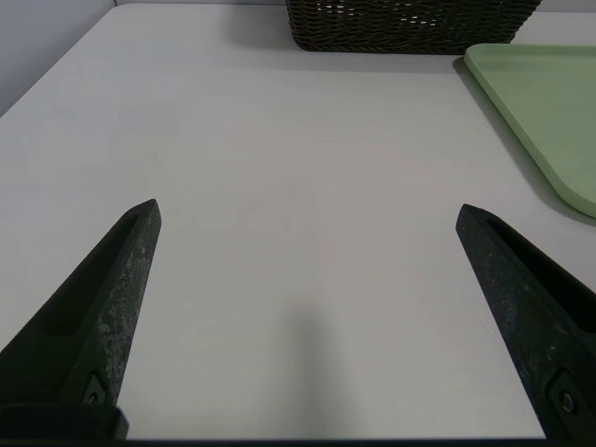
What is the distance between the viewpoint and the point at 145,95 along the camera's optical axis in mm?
360

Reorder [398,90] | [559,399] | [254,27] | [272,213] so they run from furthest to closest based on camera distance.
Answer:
[254,27]
[398,90]
[272,213]
[559,399]

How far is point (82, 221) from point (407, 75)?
32.7 cm

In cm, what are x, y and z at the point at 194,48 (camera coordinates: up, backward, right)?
(19.6, -44.2, -11.6)

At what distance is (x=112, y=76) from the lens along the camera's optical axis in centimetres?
38.8

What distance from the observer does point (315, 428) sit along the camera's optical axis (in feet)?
0.53

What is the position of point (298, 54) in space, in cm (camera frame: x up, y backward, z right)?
(18.4, -43.6, 0.0)

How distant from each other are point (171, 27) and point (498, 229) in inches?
19.68

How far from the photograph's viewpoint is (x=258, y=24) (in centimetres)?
50.2

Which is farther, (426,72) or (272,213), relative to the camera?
(426,72)

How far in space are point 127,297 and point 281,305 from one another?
118mm

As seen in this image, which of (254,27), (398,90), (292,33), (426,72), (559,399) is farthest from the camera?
(254,27)

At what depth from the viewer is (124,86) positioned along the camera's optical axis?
14.60 inches

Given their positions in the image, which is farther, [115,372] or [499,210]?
[499,210]

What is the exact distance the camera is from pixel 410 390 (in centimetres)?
17.4

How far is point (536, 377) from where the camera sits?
0.282ft

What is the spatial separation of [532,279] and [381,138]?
243 mm

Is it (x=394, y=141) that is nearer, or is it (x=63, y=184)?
(x=63, y=184)

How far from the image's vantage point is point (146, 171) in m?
0.28

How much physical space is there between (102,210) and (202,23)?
0.35 m

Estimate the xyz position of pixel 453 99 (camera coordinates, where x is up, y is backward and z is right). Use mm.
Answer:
(112, -369, 140)

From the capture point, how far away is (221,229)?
0.24 metres
